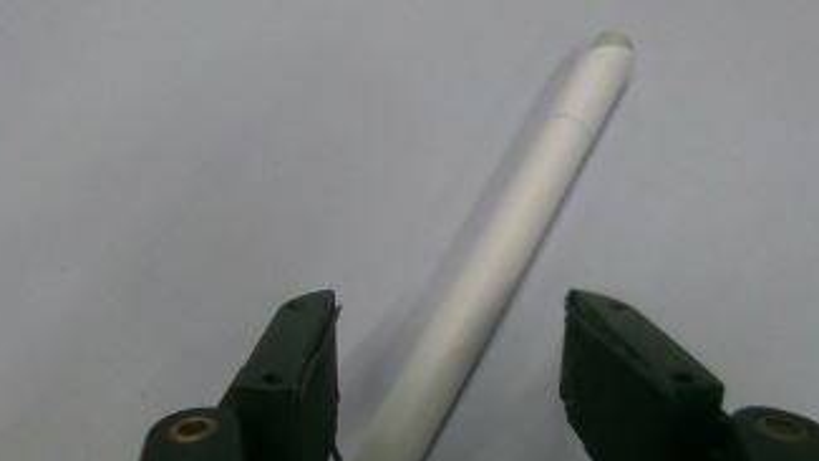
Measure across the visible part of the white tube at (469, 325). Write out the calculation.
Actual size: about 1.2 cm
Edges: (439, 309), (488, 335)
Size in pixels = sqrt((488 - 439)^2 + (335 - 309)^2) = 55 px
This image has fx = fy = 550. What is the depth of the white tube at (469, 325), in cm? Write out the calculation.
Depth = focal length * actual size / size in pixels = 550 * 1.2 / 55 = 12.0 cm
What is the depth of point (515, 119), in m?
0.14
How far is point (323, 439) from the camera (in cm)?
8.2
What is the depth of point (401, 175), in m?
0.14
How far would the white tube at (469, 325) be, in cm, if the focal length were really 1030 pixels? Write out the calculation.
Depth = focal length * actual size / size in pixels = 1030 * 1.2 / 55 = 22.5 cm
